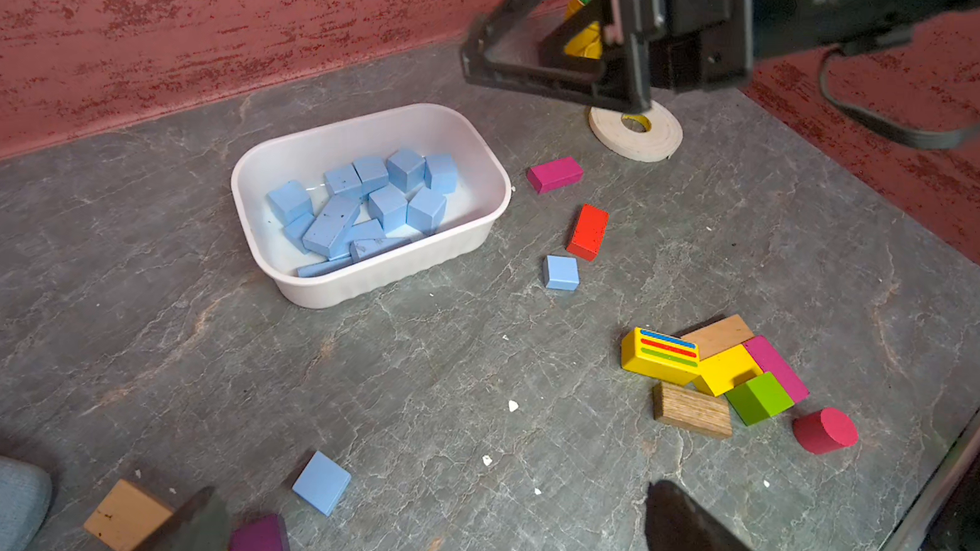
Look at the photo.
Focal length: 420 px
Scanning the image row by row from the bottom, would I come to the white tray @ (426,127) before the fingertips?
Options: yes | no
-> no
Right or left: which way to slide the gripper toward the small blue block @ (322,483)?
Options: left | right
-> left
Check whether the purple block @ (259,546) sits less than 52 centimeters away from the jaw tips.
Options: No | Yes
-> Yes
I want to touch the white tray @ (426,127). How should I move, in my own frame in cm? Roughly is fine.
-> 1 centimeter left, 0 centimeters up and 43 centimeters forward
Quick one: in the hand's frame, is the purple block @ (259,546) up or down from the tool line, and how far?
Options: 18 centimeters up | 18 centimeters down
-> 18 centimeters down
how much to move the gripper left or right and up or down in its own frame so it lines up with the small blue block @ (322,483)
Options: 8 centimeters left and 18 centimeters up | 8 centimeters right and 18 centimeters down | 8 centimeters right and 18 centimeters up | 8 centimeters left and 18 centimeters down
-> 8 centimeters left and 18 centimeters down
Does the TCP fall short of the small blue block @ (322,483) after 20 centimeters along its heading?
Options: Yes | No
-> No
